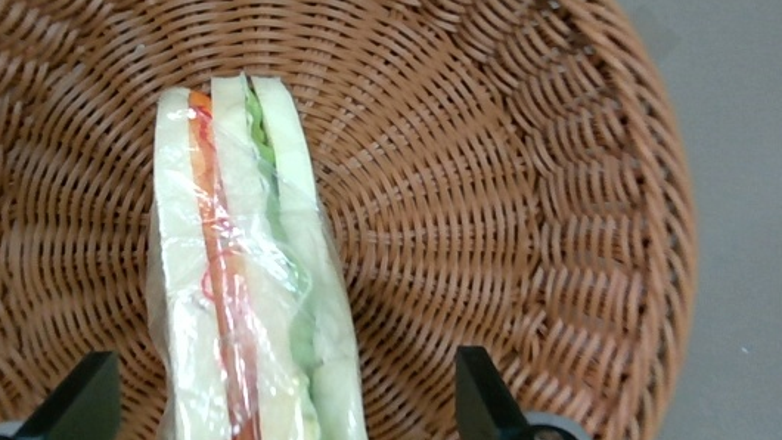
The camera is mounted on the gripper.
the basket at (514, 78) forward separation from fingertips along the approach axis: 75 mm.
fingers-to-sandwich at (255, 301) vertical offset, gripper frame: Up 13 mm.
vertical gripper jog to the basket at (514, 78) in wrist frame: Up 68 mm.
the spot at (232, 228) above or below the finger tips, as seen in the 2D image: Above.
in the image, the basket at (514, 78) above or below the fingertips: Above.
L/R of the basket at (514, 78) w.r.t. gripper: Right.
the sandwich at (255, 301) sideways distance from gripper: Left 7 mm.
